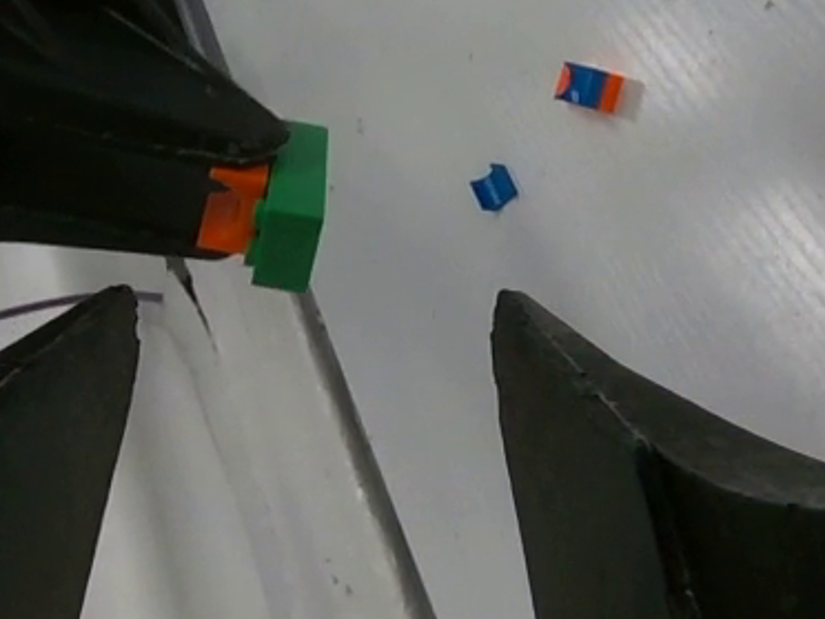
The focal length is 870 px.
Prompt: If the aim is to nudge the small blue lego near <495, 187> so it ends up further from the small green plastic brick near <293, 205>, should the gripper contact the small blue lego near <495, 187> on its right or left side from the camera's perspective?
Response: Left.

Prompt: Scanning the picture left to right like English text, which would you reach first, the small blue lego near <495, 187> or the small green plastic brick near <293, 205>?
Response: The small green plastic brick.

